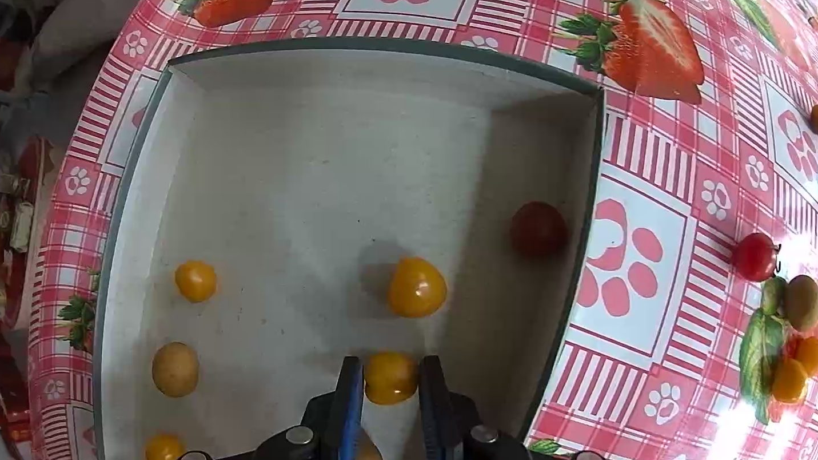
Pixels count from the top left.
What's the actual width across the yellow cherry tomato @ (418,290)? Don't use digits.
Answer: two centimetres
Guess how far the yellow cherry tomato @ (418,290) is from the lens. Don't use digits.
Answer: twelve centimetres
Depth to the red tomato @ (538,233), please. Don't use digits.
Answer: eleven centimetres
